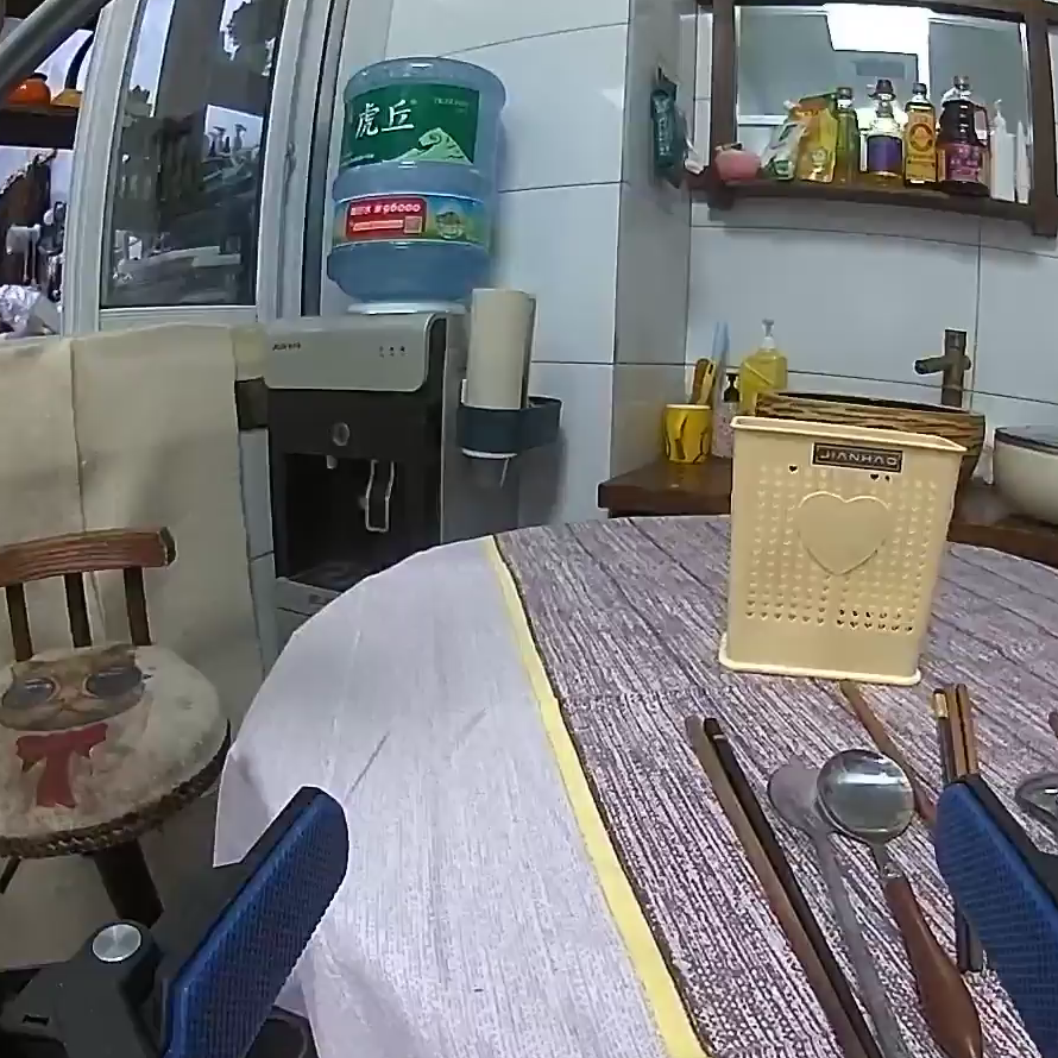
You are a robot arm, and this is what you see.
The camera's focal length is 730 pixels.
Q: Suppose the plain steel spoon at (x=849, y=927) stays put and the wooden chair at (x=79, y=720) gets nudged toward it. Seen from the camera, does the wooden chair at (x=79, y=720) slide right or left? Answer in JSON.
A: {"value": "right"}
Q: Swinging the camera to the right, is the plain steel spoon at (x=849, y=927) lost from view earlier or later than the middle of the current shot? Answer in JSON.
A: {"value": "later"}
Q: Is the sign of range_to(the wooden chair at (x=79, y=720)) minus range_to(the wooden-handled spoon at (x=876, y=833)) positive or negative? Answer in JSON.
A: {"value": "positive"}
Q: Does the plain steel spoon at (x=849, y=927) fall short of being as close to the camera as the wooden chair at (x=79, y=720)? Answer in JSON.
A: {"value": "no"}
